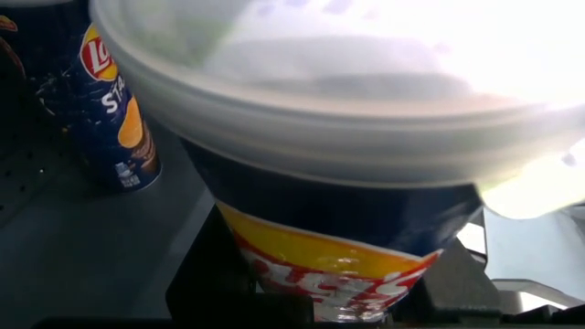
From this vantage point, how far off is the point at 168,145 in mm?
366
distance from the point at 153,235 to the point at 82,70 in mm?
156
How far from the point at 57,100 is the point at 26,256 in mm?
146
